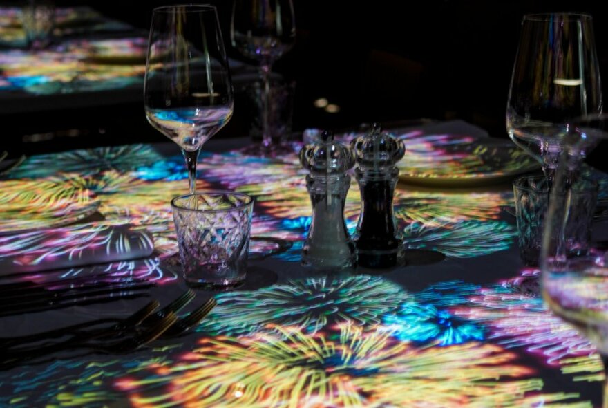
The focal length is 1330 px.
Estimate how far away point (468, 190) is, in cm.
149.3
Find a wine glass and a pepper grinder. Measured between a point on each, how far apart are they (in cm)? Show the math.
Wine glass: pixel (188, 79), depth ≈ 124.6 cm
Pepper grinder: pixel (377, 198), depth ≈ 125.0 cm
Offset across the image ≈ 21.0 cm
Depth offset = 125.0 - 124.6 = 0.4 cm
Distance = √(offset across the image² + depth offset²) = √(21.0² + 0.4²) = 21.0 cm
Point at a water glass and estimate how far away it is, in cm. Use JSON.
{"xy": [213, 237], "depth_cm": 117.5}
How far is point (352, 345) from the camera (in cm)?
106.9
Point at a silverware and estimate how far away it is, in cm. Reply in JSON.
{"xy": [191, 319], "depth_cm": 111.3}
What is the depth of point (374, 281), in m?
1.198
